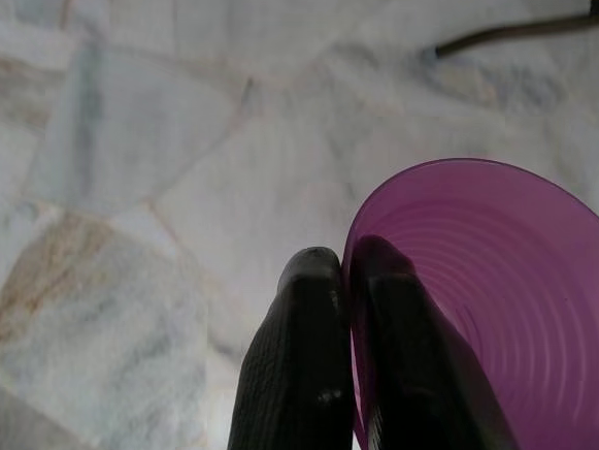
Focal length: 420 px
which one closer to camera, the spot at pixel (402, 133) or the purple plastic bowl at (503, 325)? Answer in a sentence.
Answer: Between the spot at pixel (402, 133) and the purple plastic bowl at (503, 325), the one that comes first in depth is the purple plastic bowl at (503, 325).
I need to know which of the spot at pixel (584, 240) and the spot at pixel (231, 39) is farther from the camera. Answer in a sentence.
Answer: Between the spot at pixel (584, 240) and the spot at pixel (231, 39), the greater distance from the camera belongs to the spot at pixel (231, 39).
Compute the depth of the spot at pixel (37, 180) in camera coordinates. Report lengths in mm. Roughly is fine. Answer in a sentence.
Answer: Looking through the camera, the spot at pixel (37, 180) is about 815 mm away.
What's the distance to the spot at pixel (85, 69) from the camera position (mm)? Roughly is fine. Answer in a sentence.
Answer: The scene depth at the spot at pixel (85, 69) is 854 mm.
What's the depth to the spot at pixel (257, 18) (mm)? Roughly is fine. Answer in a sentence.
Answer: The spot at pixel (257, 18) is at a depth of 829 mm.
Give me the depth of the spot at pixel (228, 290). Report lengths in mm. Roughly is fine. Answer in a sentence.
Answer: The camera sees the spot at pixel (228, 290) at a depth of 717 mm.
